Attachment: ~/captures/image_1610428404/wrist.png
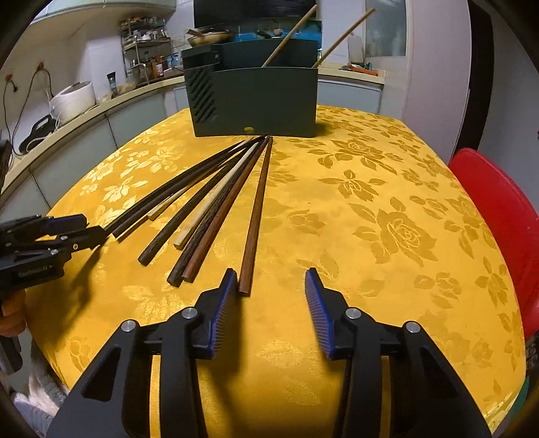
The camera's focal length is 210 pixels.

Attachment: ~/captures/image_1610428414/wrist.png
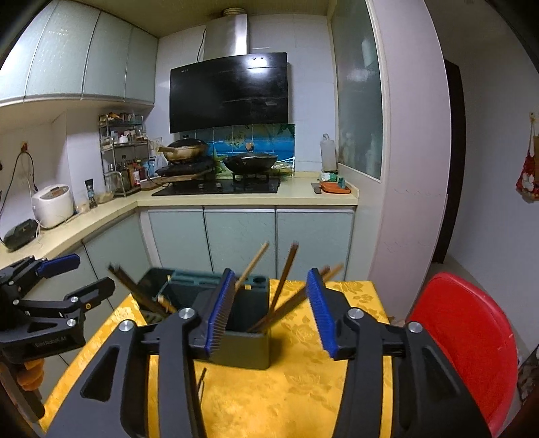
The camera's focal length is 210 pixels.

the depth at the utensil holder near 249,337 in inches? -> 10.0 inches.
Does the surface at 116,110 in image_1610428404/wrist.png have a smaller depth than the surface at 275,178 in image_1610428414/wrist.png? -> Yes.
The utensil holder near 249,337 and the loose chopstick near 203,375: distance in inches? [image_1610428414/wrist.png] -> 5.6 inches.
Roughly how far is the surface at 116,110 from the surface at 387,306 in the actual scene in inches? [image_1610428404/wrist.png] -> 43.2 inches.
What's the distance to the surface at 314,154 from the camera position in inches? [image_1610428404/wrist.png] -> 10.2 inches.
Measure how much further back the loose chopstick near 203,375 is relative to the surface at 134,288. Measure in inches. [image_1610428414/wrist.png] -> 3.1 inches.
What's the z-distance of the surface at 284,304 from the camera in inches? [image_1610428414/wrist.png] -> 9.3 inches.
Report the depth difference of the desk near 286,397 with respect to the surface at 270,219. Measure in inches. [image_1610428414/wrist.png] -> -29.6 inches.
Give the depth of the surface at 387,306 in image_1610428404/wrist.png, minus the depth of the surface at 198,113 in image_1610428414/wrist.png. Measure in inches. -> -43.3 inches.
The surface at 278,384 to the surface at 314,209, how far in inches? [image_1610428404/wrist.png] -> 5.5 inches.
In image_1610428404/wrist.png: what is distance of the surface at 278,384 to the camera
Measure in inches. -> 3.3 inches.
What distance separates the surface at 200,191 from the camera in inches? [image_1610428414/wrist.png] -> 42.6 inches.
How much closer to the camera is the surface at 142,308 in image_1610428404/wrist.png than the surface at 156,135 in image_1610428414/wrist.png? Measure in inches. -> 50.7 inches.
